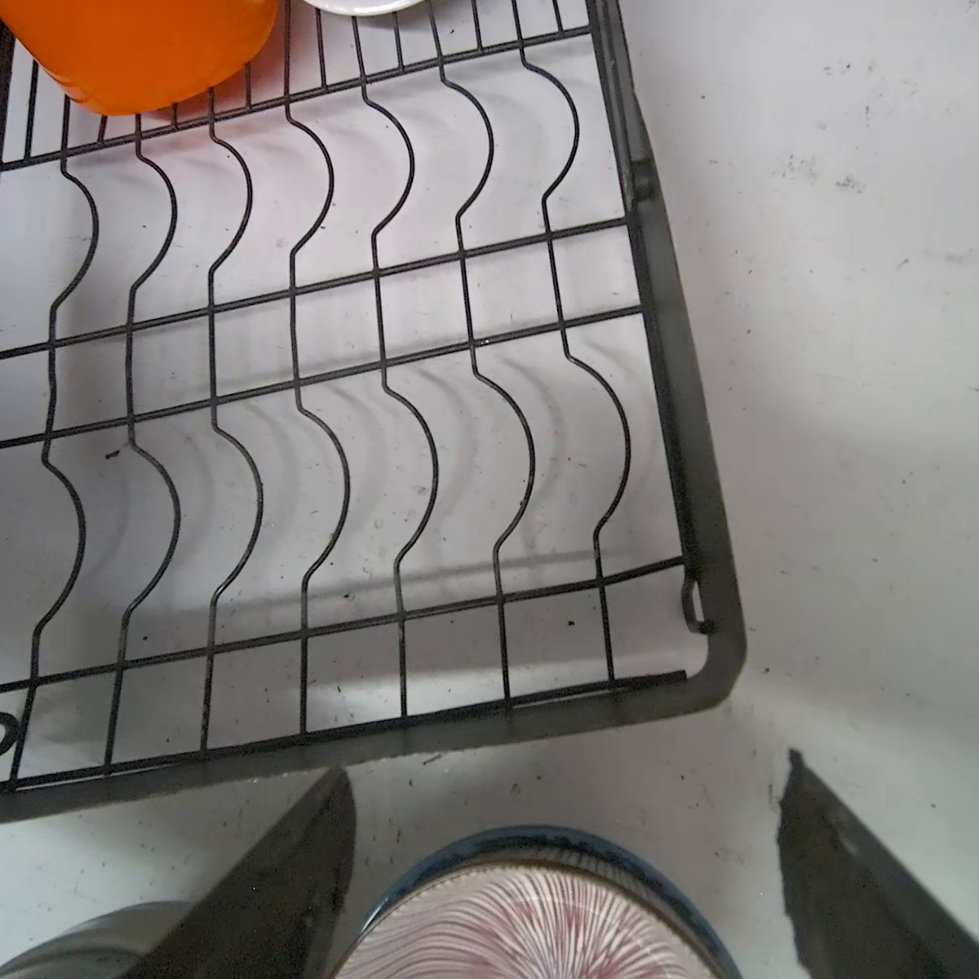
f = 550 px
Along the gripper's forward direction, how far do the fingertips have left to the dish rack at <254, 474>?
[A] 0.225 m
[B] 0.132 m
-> [B]
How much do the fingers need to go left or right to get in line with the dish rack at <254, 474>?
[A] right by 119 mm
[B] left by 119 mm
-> [B]
